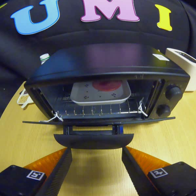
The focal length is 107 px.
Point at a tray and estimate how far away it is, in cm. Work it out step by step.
Position in the image: (99, 93)
Edges: (70, 94), (130, 91)
Apparent span = sqrt((130 - 70)^2 + (94 - 91)^2) = 60 px
Real span ≈ 15.4 cm
Distance = focal length * real span / apparent span = 107 * 15.4 / 60 = 27.5 cm
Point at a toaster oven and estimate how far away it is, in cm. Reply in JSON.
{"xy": [111, 78], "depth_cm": 14.7}
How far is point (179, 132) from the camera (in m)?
0.237
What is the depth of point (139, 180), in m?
0.068
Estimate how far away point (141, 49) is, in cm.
23.4
